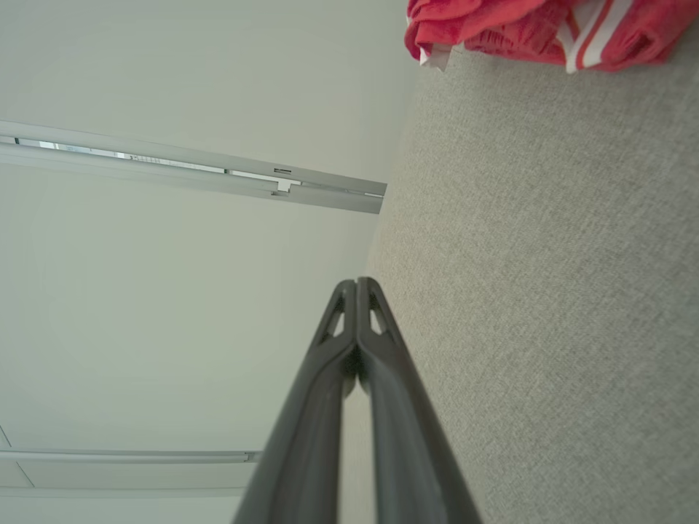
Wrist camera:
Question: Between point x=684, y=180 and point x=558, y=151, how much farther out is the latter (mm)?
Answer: 53

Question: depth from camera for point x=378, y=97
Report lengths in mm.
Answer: 679

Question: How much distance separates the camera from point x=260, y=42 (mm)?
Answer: 592

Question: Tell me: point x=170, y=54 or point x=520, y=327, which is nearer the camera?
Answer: point x=520, y=327

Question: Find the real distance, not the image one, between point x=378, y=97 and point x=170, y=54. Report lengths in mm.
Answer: 366

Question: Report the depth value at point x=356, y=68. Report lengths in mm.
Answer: 642

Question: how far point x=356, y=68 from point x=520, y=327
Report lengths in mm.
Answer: 599

